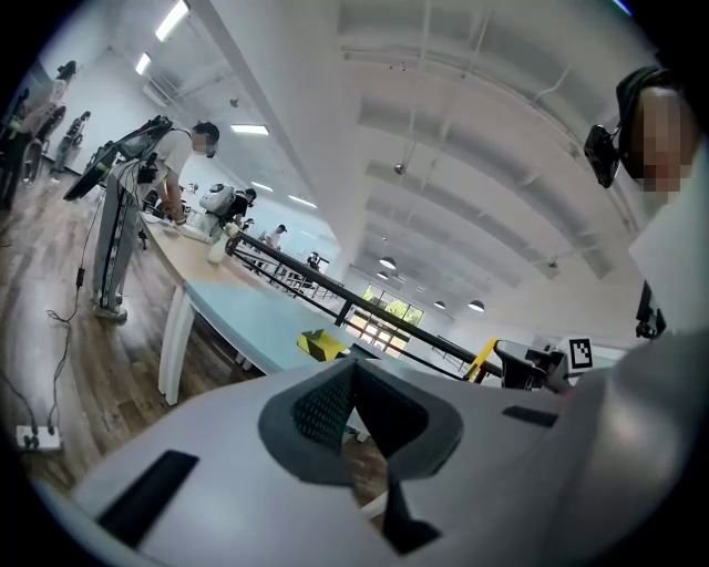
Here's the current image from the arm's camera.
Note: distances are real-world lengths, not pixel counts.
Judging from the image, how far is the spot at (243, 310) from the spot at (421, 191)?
around 3.88 m
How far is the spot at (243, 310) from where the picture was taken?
around 0.62 m
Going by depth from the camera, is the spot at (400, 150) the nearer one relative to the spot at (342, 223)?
yep
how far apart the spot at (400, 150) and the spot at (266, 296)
around 3.27 m
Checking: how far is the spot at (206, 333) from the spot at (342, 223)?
around 3.83 m
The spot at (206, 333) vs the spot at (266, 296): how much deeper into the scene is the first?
around 0.30 m
